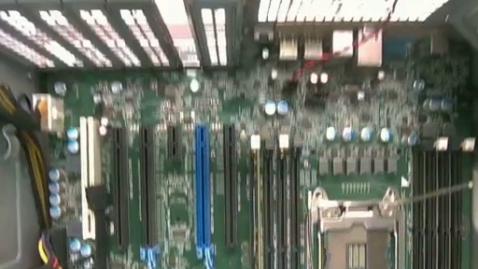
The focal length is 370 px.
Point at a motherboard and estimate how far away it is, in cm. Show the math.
Location: (274, 178)
Edge pixels: (51, 211), (470, 204)
Size in the image = sqrt((470 - 51)^2 + (211 - 204)^2) = 419 px
Actual size: about 31.8 cm
Distance from the camera = focal length * actual size / size in the image = 370 * 31.8 / 419 = 28.1 cm
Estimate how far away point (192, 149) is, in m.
0.278
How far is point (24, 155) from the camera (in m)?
0.255
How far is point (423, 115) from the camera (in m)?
0.281
